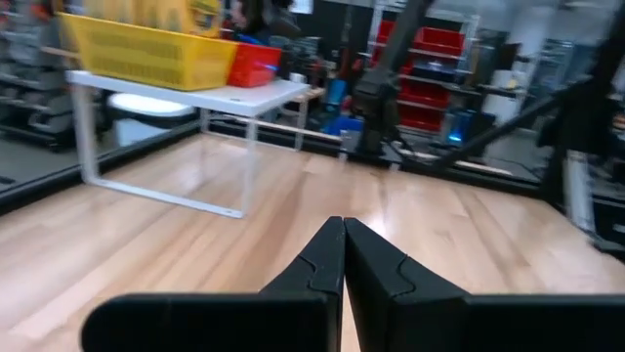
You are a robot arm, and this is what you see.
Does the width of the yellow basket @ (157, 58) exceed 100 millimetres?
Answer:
Nope.
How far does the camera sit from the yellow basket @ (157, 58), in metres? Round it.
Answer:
0.32 metres.
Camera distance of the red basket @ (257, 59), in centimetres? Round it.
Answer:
43 centimetres.
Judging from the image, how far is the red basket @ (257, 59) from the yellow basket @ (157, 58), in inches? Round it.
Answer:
6 inches.
